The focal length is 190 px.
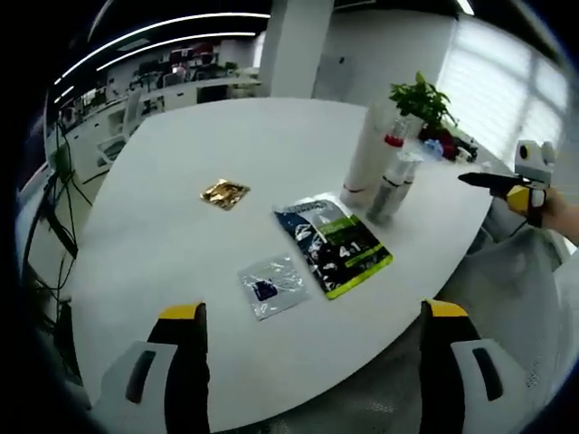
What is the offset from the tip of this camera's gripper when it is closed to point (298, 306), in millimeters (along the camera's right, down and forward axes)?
(-7, 39, 68)

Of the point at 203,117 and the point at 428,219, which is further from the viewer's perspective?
the point at 203,117

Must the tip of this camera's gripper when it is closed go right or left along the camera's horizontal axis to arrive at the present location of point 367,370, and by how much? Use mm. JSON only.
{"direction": "right", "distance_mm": 65}

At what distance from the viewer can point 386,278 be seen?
23.4 centimetres

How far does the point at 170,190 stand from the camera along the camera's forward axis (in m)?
0.278

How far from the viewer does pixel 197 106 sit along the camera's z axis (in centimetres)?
71.4

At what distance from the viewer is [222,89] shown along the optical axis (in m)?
2.364

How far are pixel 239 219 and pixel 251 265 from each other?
7.9 centimetres

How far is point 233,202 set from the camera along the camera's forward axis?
28.3 cm

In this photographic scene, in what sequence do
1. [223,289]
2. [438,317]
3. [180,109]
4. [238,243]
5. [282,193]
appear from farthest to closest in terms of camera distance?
[180,109] → [282,193] → [238,243] → [223,289] → [438,317]

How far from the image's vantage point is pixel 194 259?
0.204 metres

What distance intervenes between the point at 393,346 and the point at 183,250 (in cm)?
28.6

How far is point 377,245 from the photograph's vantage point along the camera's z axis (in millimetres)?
266

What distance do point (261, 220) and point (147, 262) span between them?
179 millimetres

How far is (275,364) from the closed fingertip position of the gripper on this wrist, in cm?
9.1

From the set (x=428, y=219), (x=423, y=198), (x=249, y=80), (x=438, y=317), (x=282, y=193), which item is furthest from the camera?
(x=249, y=80)

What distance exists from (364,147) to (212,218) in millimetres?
239

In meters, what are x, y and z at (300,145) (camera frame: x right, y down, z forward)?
(-0.020, -0.203, 0.473)

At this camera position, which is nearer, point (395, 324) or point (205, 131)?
point (395, 324)

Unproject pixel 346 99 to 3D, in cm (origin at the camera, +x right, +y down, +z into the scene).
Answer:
(62.2, -199.5, 257.6)

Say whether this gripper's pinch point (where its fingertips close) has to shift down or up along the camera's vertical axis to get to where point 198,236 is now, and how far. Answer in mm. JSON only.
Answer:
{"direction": "up", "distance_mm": 32}

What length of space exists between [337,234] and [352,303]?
0.328 ft

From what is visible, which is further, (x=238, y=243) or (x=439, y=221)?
(x=439, y=221)

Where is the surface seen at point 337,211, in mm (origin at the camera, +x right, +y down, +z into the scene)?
(47, -19, 304)

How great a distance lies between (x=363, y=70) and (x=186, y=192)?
120.06 inches

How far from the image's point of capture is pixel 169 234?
21.9 cm

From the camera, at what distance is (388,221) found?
31.7 centimetres
